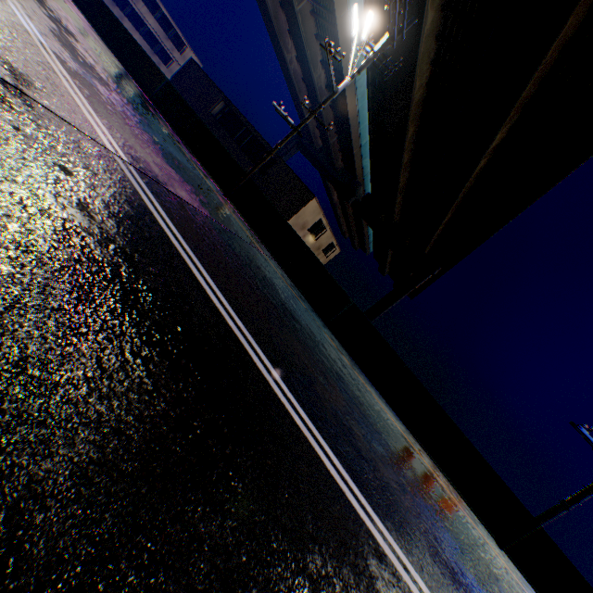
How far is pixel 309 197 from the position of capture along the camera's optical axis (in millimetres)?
23094

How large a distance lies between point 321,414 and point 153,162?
593 centimetres

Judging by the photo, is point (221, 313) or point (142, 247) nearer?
point (142, 247)

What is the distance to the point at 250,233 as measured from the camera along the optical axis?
1124cm

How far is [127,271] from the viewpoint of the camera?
8.51ft

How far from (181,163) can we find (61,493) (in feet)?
31.8

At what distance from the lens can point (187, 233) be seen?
4.77 m

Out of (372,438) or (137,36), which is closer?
(372,438)

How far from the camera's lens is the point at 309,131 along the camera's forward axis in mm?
44750

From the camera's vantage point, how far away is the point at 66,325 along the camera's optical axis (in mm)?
1700

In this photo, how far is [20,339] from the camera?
1434 mm

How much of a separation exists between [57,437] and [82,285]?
110 centimetres

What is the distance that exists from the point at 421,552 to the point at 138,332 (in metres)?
4.27

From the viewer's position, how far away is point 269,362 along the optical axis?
386 centimetres

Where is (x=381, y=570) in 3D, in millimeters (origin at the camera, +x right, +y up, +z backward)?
(762, -2460, -2664)

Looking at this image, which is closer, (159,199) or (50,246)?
(50,246)

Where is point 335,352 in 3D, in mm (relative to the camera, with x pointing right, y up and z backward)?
(1155, -1644, -8695)

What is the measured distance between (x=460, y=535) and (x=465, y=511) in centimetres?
291

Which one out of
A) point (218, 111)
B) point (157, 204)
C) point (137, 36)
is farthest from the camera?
point (137, 36)

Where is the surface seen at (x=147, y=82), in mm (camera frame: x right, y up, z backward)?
(-7363, 10620, -14680)

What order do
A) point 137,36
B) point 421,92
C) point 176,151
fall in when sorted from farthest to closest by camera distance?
point 137,36 → point 421,92 → point 176,151

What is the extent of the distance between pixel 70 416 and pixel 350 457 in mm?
3493

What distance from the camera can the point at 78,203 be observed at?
2701 millimetres
